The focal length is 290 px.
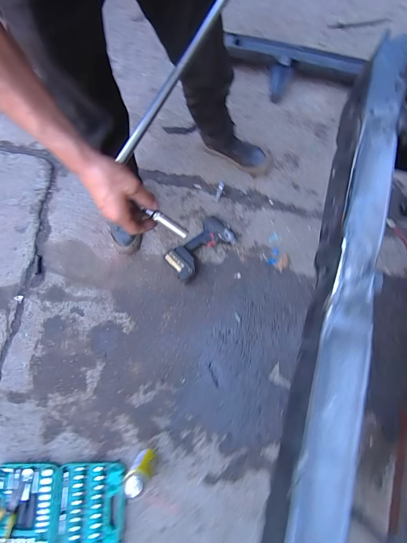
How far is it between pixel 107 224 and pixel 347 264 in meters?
0.897

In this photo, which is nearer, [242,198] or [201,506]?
[201,506]

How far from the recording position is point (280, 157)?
112.4cm

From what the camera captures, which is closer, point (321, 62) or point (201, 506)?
point (201, 506)

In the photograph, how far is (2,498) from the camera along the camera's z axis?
2.745 feet

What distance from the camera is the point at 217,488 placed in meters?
0.875

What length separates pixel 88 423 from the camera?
3.012 feet

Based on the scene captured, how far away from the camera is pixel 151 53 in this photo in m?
1.242

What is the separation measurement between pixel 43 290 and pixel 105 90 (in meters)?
0.714

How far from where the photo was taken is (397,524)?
0.788 metres

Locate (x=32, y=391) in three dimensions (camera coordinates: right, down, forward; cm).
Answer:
(-55.1, 38.8, 93.7)

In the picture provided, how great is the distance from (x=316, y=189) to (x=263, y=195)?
197 mm

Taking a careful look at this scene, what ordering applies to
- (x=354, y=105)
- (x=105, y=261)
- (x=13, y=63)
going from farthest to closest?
(x=105, y=261), (x=354, y=105), (x=13, y=63)

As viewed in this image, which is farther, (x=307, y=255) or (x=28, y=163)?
(x=28, y=163)

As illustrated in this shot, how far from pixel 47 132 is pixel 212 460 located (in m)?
0.940

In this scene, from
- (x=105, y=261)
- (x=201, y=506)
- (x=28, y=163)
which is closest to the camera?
(x=201, y=506)

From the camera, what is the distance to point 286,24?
4.375 feet

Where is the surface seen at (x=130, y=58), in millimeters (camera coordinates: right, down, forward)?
(-307, -902, 1238)

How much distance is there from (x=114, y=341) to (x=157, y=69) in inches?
43.71

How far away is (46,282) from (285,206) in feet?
2.961

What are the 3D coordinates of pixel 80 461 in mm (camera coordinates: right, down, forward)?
(-372, 577, 880)

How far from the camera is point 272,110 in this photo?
1168 millimetres

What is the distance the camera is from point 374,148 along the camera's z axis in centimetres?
39.7
